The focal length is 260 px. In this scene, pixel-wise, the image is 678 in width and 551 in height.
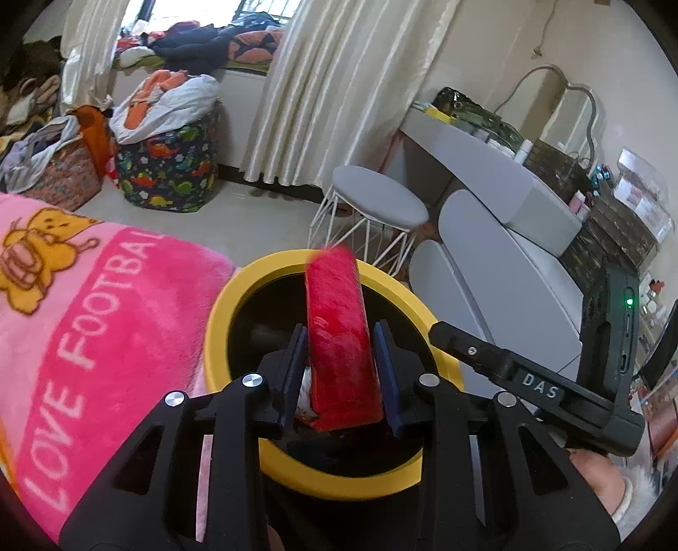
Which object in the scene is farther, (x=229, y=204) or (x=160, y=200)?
(x=229, y=204)

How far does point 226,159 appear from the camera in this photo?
124.1 cm

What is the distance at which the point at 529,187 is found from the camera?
431 mm

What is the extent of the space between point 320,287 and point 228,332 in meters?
0.12

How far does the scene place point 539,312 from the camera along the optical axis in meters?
0.38

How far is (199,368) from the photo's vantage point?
20.2 centimetres

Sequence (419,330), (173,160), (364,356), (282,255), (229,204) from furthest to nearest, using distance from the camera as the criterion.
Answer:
(229,204) → (173,160) → (419,330) → (282,255) → (364,356)

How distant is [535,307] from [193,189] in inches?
49.46

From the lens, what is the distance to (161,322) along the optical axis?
20.5 centimetres

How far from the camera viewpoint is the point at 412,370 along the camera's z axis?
8.4cm

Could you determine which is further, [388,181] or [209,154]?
[209,154]

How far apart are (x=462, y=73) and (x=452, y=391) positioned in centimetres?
154.6

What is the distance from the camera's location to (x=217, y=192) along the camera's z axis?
1236mm

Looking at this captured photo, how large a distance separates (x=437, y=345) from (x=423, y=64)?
1.29 metres

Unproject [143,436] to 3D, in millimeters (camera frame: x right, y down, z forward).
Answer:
(-55, 47, 47)

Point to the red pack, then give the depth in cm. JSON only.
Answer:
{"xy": [339, 339], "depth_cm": 10.6}

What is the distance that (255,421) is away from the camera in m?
0.07

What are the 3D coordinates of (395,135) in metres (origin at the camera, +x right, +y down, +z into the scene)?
(0.289, -0.678, 1.175)
